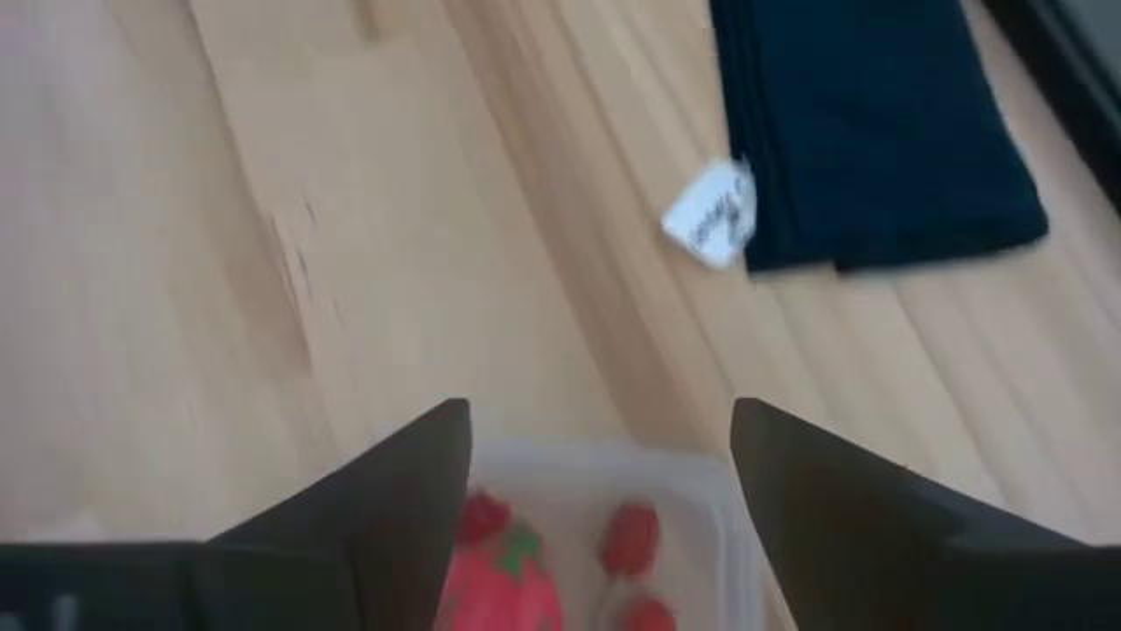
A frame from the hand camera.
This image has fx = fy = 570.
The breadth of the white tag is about 1.5 inches.
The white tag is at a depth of 10.3 inches.
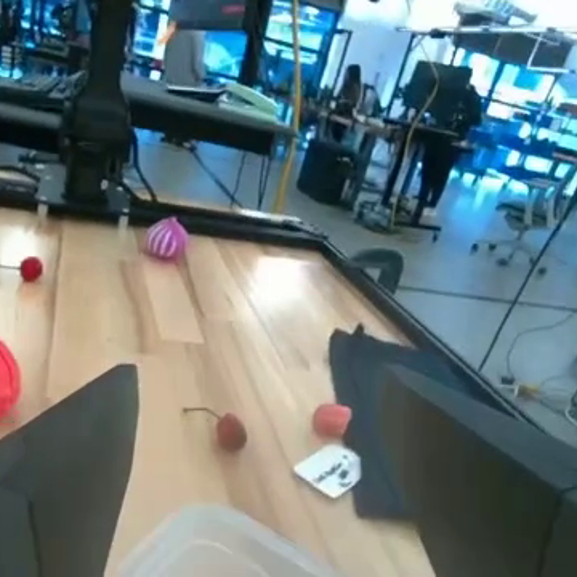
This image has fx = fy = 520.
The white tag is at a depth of 13.9 inches.
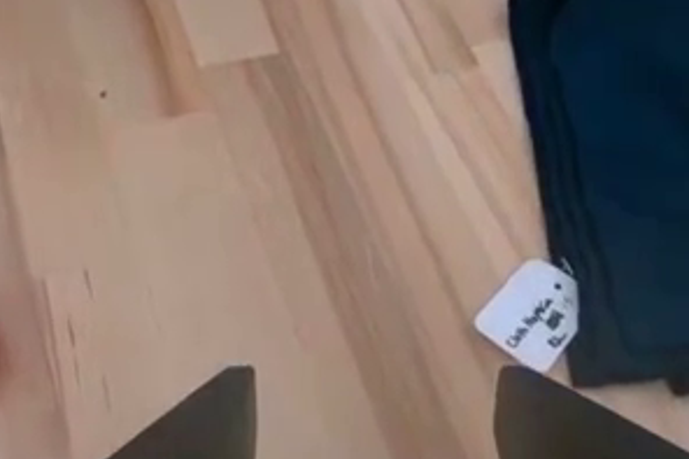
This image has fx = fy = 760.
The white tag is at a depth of 12.4 inches.
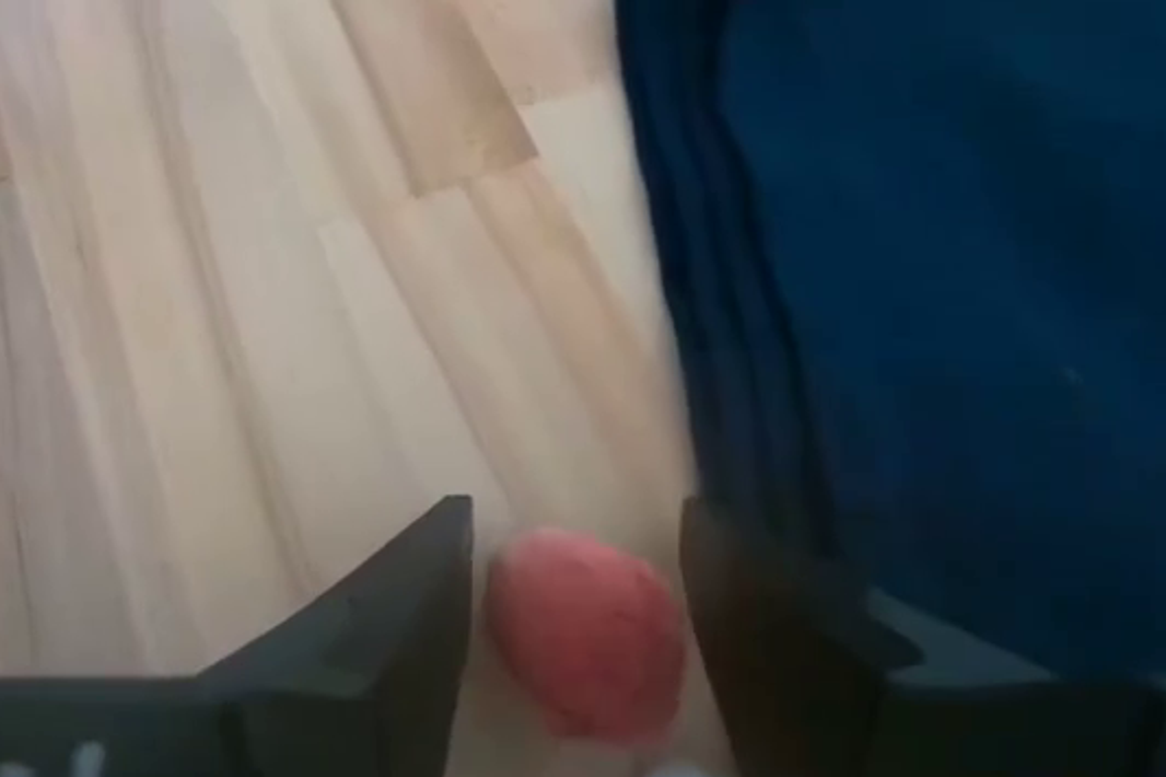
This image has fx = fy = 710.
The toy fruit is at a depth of 3.5 inches.
